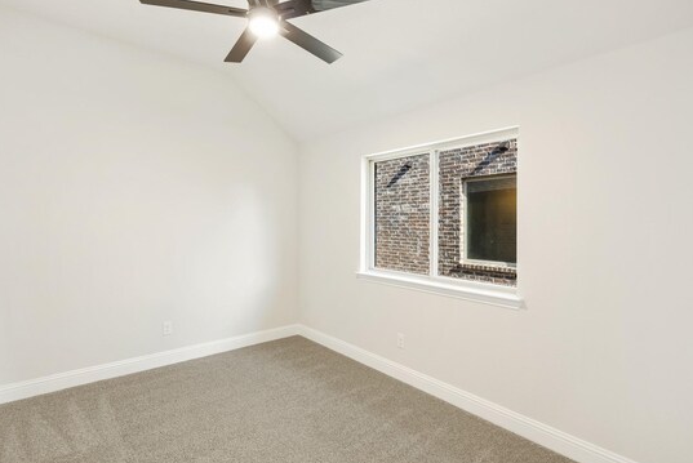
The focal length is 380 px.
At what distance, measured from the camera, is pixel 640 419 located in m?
2.10

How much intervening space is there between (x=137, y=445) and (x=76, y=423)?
0.58 metres

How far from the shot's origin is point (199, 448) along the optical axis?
2.30 metres

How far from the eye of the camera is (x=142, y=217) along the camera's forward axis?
3.35 m

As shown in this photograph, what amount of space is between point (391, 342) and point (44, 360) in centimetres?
284

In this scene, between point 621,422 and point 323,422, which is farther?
point 323,422

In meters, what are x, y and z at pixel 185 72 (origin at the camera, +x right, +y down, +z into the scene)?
(-1.57, -1.54, 3.55)

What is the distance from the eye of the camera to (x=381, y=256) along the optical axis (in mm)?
3806

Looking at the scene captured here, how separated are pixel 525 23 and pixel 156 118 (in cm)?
304

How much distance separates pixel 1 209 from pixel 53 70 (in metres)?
1.16

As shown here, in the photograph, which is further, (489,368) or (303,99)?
(303,99)

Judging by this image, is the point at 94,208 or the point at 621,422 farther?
the point at 94,208

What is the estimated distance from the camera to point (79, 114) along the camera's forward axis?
117 inches

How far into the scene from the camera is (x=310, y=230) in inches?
172

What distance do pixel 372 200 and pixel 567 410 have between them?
226cm

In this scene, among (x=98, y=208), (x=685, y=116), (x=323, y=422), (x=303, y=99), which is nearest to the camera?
(x=685, y=116)

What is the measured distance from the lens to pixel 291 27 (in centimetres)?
190

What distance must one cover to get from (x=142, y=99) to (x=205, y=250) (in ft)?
5.02

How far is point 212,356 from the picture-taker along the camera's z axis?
3761mm

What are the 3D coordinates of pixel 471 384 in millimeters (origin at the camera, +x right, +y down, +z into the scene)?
(899, 1109, 2834)

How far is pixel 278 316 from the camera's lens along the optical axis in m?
4.37

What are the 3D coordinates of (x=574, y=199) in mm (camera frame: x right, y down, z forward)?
(1332, -193, 2296)

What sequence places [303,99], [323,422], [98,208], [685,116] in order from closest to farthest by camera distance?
[685,116] < [323,422] < [98,208] < [303,99]
